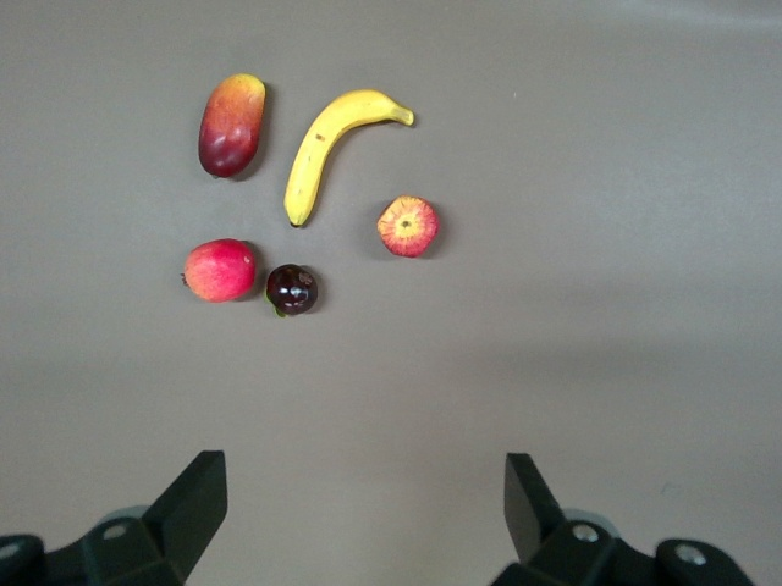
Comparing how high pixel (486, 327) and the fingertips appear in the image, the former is higher.
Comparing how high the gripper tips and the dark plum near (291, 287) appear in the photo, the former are lower.
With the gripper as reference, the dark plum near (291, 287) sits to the left.
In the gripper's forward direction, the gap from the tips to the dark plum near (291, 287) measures 15 inches.
